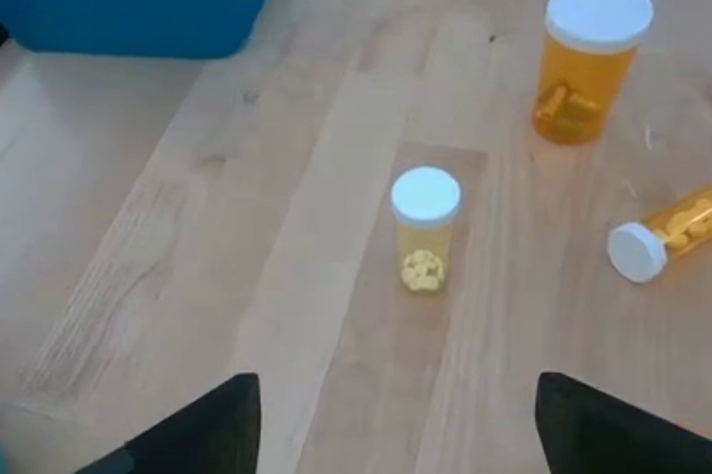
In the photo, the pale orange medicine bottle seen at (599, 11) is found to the right of the gripper.
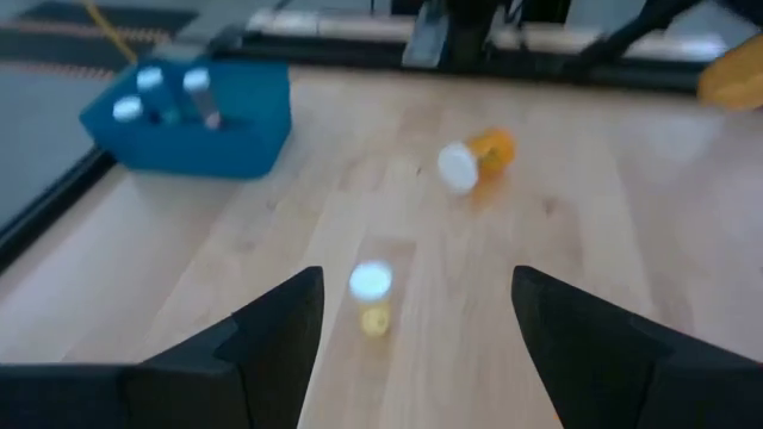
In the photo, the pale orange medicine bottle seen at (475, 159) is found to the right of the gripper.
